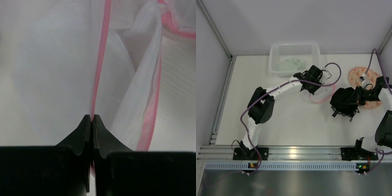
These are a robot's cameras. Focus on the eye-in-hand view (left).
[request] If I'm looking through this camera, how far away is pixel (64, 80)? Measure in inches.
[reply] 8.2in
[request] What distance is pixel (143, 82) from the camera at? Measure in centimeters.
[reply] 19.6cm
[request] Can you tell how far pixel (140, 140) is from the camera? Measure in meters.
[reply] 0.215m
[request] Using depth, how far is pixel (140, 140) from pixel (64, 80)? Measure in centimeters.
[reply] 12.8cm
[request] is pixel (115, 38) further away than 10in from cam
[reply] No
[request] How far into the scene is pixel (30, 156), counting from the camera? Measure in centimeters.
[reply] 3.3cm
